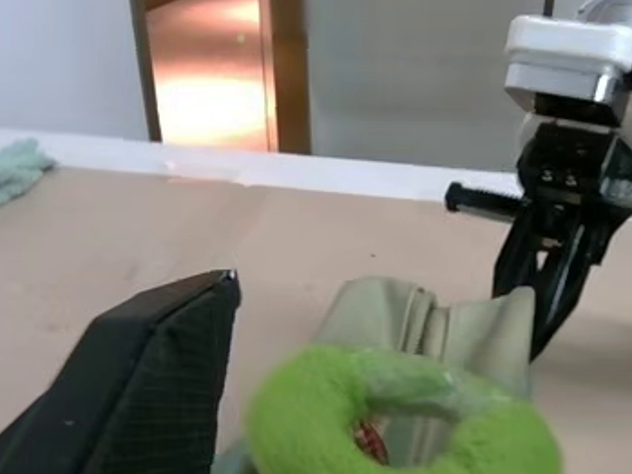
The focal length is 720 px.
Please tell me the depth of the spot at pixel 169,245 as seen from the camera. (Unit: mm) about 581 millimeters
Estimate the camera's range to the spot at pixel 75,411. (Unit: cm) about 6.7 centimeters
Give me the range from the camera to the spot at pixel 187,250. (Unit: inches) about 22.5 inches
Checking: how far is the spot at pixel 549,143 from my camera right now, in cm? about 29.3 centimeters
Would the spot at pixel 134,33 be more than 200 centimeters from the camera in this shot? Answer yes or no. no
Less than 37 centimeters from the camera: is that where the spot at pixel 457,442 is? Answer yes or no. yes
